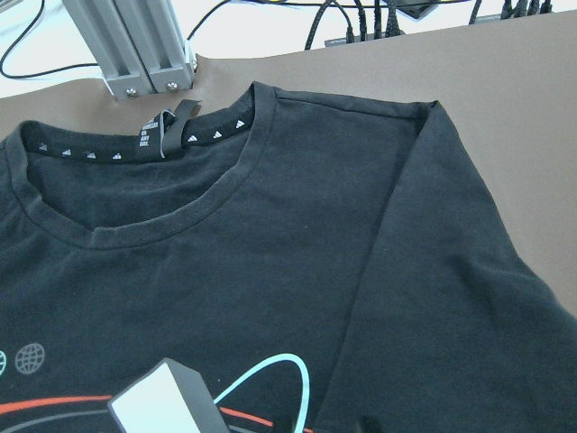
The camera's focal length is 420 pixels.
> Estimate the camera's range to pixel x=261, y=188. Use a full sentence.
Pixel x=261, y=188 is at a depth of 29 centimetres.
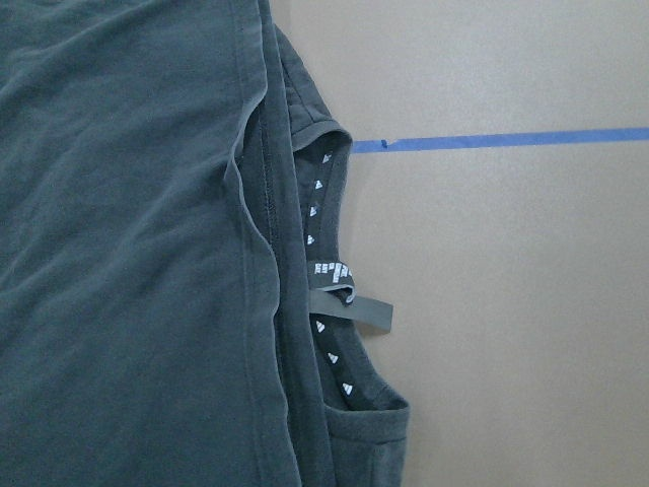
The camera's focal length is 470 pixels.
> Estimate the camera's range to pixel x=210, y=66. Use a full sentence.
Pixel x=210, y=66 is at a depth of 36 centimetres.
